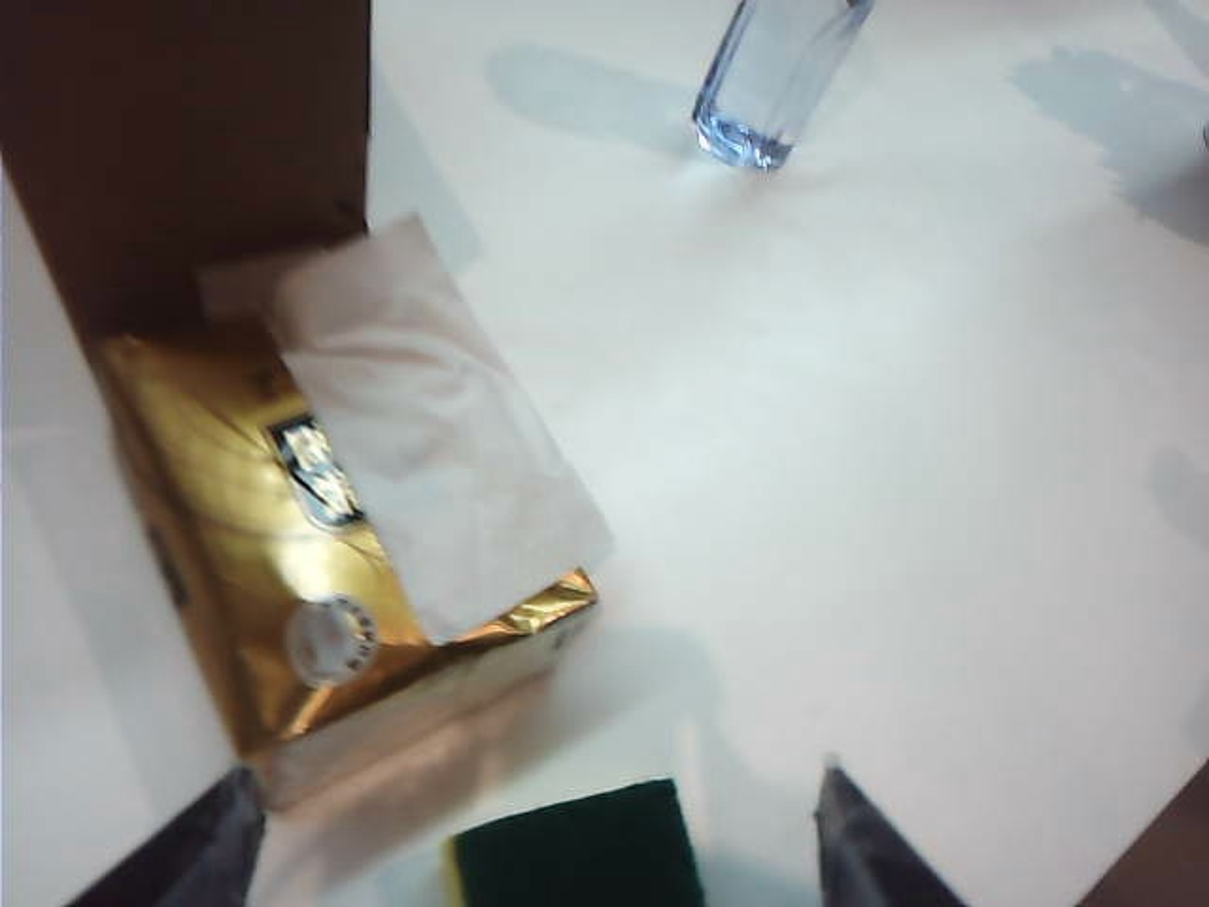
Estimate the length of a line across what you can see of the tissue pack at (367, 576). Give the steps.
True span ≈ 13.6 cm
Opposite edges: (239, 324), (442, 721)
Span in pixels = √((442 − 239)² + (721 − 324)²) = 446 px
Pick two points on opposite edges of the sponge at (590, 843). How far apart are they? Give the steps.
True span ≈ 7.1 cm
Opposite edges: (446, 843), (690, 843)
Span in pixels = 690 − 446 = 244 px
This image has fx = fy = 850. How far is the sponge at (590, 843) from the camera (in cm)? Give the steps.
Distance = focal length × true span / span in pixels = 850 × 7.1 / 244 = 24.7 cm
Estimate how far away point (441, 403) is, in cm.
27.0
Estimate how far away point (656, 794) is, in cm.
25.9
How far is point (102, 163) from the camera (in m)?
0.217
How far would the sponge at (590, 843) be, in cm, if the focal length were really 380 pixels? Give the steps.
Distance = focal length × true span / span in pixels = 380 × 7.1 / 244 = 11.1 cm
